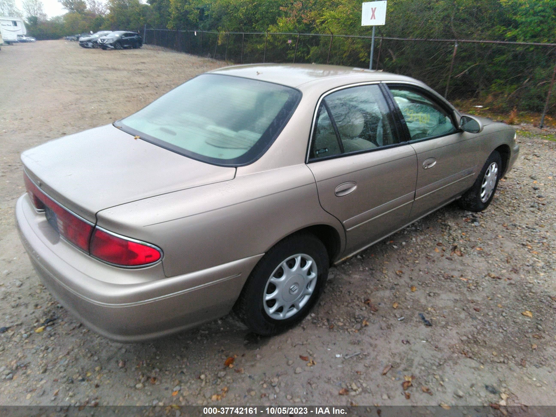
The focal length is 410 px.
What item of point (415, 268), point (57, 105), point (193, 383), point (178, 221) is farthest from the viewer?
point (57, 105)

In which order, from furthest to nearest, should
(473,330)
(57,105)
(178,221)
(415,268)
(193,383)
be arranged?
(57,105) → (415,268) → (473,330) → (193,383) → (178,221)

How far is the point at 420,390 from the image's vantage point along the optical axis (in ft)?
7.97

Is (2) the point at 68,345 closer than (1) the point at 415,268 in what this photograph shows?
Yes

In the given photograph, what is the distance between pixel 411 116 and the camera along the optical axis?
11.4 ft

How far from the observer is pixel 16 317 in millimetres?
2893

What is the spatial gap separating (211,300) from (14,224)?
290 cm

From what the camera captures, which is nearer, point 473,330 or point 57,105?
point 473,330

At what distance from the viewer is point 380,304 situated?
319 cm

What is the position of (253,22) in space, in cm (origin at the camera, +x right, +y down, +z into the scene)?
(-134, -1031, 2289)

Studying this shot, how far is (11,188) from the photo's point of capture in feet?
16.3

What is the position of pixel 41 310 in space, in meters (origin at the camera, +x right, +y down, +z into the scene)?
(-1.70, 0.73, 2.97)

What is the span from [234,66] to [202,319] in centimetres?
237

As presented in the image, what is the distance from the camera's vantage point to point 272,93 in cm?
280

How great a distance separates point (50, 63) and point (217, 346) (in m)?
23.3

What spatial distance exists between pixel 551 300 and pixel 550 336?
463 millimetres

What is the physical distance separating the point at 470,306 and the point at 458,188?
1.38 meters

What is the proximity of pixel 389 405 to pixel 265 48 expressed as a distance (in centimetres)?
1915

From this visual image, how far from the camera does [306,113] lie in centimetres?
265

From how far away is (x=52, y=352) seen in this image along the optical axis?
8.57 feet

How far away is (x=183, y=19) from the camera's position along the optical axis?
103ft

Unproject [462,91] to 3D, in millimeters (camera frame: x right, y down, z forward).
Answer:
(4917, -3113, 11031)
